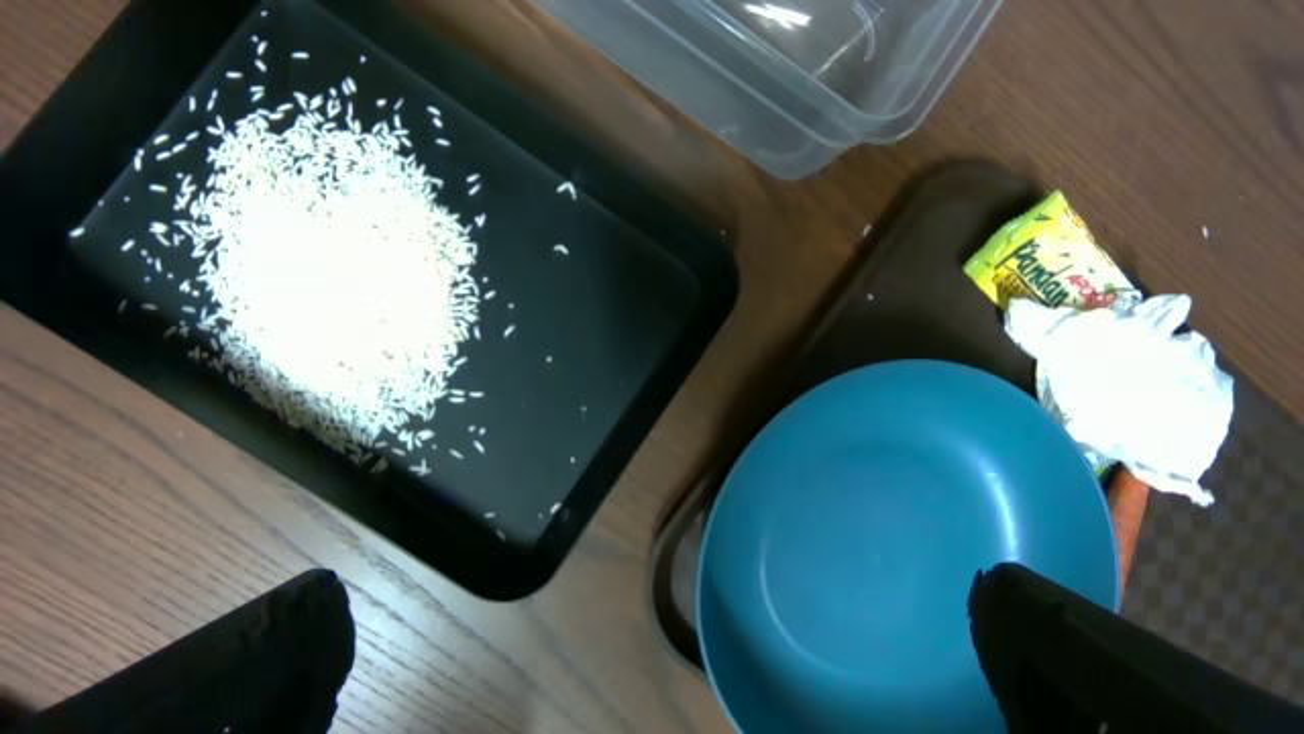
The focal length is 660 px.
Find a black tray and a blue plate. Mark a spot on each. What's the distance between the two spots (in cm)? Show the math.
Black tray: at (618, 306), depth ≈ 32.5 cm
Blue plate: at (911, 480), depth ≈ 34.1 cm
Difference in the image plane ≈ 17.4 cm
Depth difference = 34.1 − 32.5 = 1.6 cm
Distance = √(difference in the image plane² + depth difference²) = √(17.4² + 1.6²) = 17.5 cm
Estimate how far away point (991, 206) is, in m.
0.356
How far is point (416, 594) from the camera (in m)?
0.311
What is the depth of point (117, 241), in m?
0.293
